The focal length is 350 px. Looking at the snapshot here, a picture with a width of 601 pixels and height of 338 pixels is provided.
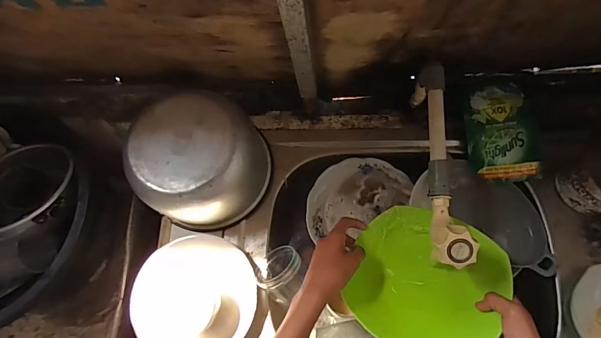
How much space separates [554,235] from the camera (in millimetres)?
575

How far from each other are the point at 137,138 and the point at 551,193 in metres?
0.69

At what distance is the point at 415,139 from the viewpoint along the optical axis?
0.67m

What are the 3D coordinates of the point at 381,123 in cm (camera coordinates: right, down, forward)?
(15.5, -8.7, 66.8)

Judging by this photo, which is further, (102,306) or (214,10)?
(102,306)

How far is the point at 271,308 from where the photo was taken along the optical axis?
57.4cm

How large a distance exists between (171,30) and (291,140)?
0.27 meters

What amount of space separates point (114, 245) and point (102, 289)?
0.10 metres

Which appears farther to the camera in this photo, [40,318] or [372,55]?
[40,318]

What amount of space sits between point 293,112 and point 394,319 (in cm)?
41.0

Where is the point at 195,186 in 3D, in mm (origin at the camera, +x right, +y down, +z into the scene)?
(-152, 26, 516)

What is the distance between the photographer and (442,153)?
50.9 centimetres

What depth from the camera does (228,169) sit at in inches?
20.96

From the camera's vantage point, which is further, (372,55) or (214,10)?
(372,55)

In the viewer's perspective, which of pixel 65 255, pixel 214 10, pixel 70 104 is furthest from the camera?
pixel 70 104

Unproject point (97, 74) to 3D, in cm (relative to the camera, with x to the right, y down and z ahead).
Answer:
(-40.0, -18.7, 71.0)

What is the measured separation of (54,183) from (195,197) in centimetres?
31.7

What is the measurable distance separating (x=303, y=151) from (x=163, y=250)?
0.30 meters

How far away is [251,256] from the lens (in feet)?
1.98

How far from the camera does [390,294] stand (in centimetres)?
52.7

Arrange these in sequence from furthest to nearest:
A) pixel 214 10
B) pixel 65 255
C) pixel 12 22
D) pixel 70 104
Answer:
pixel 70 104 > pixel 65 255 > pixel 12 22 > pixel 214 10

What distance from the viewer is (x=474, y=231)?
0.53m

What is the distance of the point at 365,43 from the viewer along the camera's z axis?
0.54m
